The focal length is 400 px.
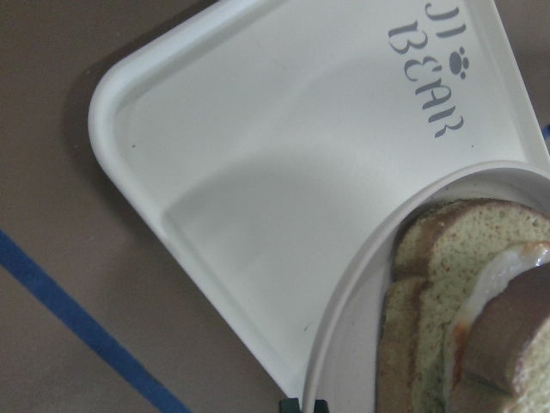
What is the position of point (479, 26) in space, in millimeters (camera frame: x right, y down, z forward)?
(143, -128, 279)

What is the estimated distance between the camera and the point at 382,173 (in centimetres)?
25.3

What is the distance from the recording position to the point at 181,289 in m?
0.20

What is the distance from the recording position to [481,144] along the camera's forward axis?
292 millimetres

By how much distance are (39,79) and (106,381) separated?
5.53 inches

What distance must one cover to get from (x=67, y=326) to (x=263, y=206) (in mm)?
110

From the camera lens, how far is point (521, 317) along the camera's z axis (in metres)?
0.14

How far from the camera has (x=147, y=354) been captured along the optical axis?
199 mm

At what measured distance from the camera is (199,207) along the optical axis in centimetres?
20.4

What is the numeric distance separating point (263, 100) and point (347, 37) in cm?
6.8

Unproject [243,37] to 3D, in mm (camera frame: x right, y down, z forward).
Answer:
(-16, -89, 207)

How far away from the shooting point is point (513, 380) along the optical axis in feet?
0.42

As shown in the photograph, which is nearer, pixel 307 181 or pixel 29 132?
pixel 29 132

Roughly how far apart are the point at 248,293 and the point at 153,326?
52 millimetres

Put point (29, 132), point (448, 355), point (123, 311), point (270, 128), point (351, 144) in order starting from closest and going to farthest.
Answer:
point (448, 355), point (29, 132), point (123, 311), point (270, 128), point (351, 144)

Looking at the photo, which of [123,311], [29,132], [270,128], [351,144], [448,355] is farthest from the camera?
[351,144]

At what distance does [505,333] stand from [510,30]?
26.0 centimetres

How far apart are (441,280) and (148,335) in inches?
5.47

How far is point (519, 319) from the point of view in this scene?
13.7cm

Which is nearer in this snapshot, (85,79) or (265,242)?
(85,79)

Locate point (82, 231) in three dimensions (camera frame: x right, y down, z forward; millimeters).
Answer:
(-87, 10, 181)

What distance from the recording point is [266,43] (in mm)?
213
